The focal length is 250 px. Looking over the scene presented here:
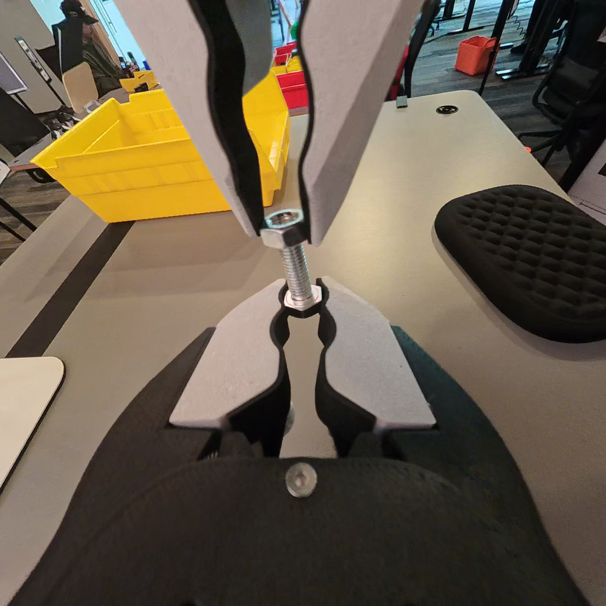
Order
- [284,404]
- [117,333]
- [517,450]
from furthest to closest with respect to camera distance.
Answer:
[117,333], [517,450], [284,404]

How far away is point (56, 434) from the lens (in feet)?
0.716

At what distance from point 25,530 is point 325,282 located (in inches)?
10.90

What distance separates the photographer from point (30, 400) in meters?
0.237

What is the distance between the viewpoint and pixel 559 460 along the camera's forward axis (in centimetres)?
16.0

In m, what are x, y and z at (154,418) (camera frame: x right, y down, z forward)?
(-0.037, 0.029, 0.063)

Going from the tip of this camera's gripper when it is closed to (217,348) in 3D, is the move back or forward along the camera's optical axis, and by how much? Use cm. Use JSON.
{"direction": "back", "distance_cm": 5.8}

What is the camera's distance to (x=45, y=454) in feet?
0.687

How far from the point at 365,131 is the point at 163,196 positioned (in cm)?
36.5

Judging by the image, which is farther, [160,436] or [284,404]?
[284,404]

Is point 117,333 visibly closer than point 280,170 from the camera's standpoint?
Yes

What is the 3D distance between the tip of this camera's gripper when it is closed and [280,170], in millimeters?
255

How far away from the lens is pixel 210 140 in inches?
2.72

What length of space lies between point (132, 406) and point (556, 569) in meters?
0.091

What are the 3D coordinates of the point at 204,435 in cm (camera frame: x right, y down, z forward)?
(-2.3, 3.1, 6.0)

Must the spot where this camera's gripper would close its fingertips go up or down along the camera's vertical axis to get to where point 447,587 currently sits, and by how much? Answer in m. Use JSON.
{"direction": "down", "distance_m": 0.052}

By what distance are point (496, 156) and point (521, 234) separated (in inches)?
7.06

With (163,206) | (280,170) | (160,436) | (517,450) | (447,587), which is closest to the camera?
(447,587)

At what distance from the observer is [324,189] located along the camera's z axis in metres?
0.070

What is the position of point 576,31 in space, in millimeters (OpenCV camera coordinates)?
(1517, -1507, 1410)

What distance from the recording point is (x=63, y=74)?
165.1 centimetres

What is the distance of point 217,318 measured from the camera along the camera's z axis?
0.865ft

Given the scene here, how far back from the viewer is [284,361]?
0.262 ft

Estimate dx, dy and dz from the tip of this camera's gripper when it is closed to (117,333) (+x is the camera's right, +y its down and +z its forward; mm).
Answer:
(-198, 43, 129)

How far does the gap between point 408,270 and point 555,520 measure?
0.657 feet

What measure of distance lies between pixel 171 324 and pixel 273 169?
0.711 ft
